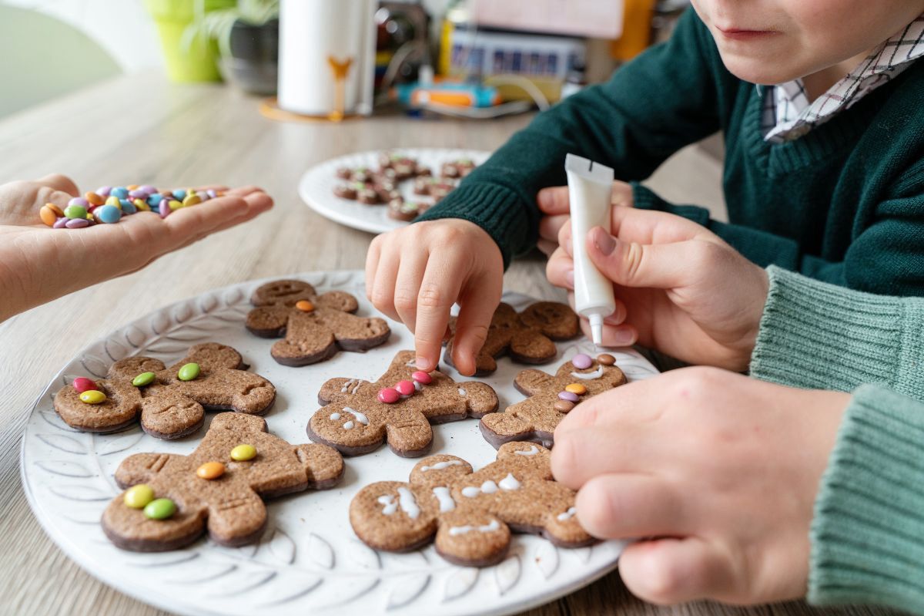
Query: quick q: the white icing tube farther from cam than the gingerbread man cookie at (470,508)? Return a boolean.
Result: True
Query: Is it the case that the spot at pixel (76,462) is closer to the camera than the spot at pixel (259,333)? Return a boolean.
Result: True
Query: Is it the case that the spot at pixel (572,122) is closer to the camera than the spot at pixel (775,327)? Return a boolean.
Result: False
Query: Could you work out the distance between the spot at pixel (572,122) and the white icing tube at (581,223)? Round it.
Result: ~17 centimeters.
